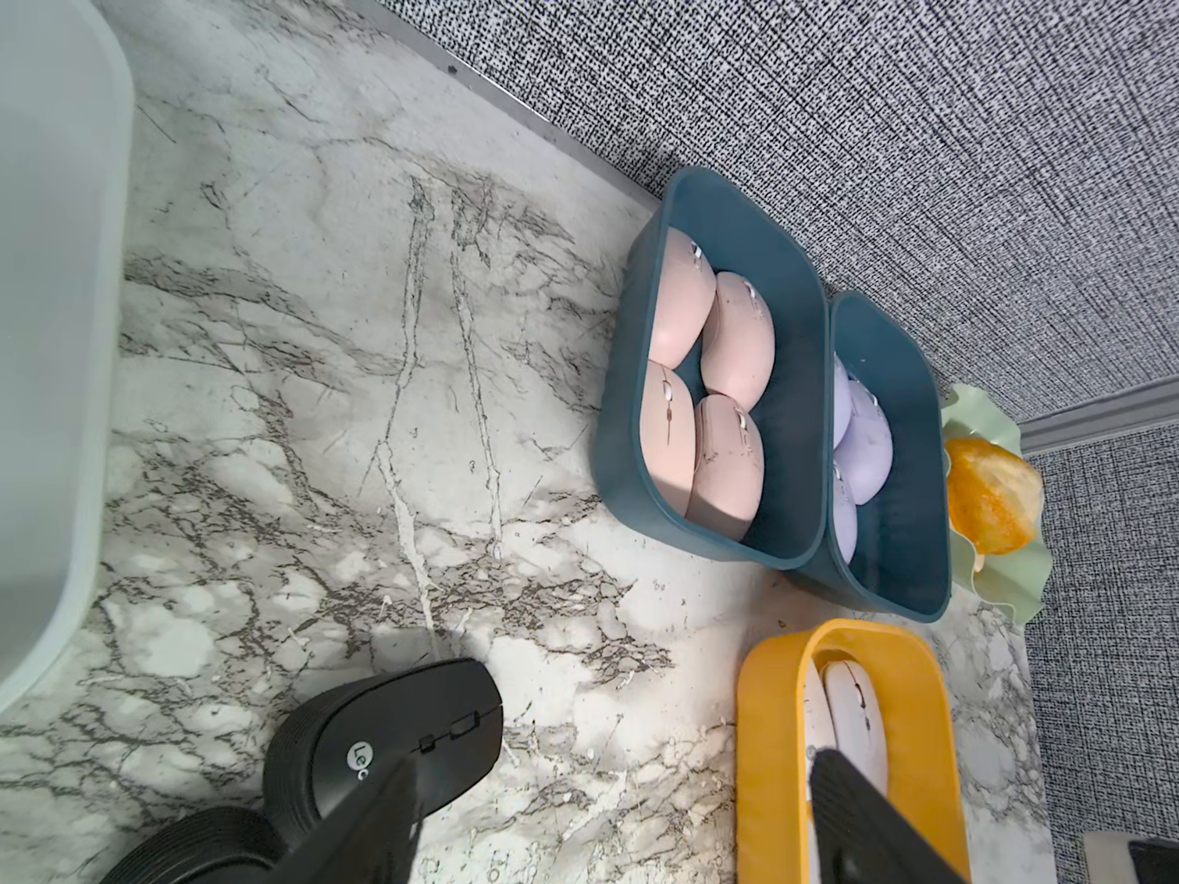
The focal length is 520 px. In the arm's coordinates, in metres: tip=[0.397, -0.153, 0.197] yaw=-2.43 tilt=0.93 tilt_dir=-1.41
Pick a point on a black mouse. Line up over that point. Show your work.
Black mouse: pixel (429, 711)
Spot straight below the gripper: (389, 700)
Error right in the image ≈ 0.017 m
Error up in the image ≈ -0.005 m
Image right, in the arm's axes = (cos(yaw), sin(yaw)) = (cos(-2.43), sin(-2.43)) = (-0.757, -0.653)
Image up, in the arm's axes = (-sin(yaw), cos(yaw)) = (0.653, -0.757)
Move = error right × image right + error up × image up = 0.017 × (-0.757, -0.653) + (-0.005) × (0.653, -0.757) = (-0.016, -0.007) m
New position = tip + move = (0.397, -0.153) + (-0.016, -0.007) = (0.381, -0.160) m
Distance to move = √((-0.016)² + (-0.007)²) = 0.017 m
Lined up already (within 0.02 m)? 0.017 < 0.02, so yes
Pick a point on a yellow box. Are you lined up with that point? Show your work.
Yellow box: pixel (897, 658)
Spot straight below the gripper: (389, 700)
Error right in the image ≈ 0.351 m
Error up in the image ≈ 0.009 m
Image right, in the arm's axes = (cos(yaw), sin(yaw)) = (cos(-2.43), sin(-2.43)) = (-0.757, -0.653)
Image up, in the arm's axes = (-sin(yaw), cos(yaw)) = (0.653, -0.757)
Move = error right × image right + error up × image up = 0.351 × (-0.757, -0.653) + 0.009 × (0.653, -0.757) = (-0.260, -0.236) m
New position = tip + move = (0.397, -0.153) + (-0.260, -0.236) = (0.137, -0.389) m
Distance to move = √((-0.260)² + (-0.236)²) = 0.351 m
Lined up (within 0.02 m)? 0.351 ≥ 0.02, so no
